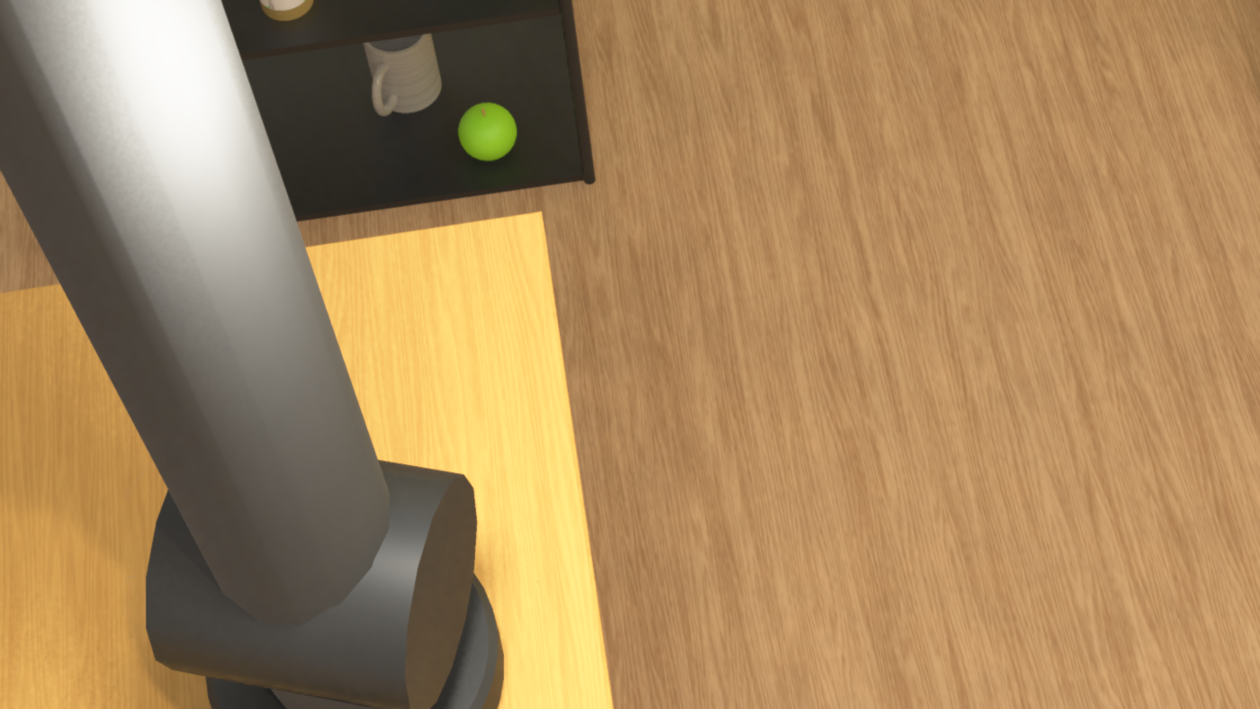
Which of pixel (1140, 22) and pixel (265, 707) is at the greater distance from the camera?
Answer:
Pixel (1140, 22).
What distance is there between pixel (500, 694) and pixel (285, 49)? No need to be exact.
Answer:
1.1 m.
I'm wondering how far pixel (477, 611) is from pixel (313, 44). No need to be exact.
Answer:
1.1 m.
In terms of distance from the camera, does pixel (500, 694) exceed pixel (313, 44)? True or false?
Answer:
False.
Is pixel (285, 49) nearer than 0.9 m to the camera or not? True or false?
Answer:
False.
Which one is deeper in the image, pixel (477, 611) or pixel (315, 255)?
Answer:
Pixel (315, 255).
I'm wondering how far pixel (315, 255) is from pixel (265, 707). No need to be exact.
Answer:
0.3 m.
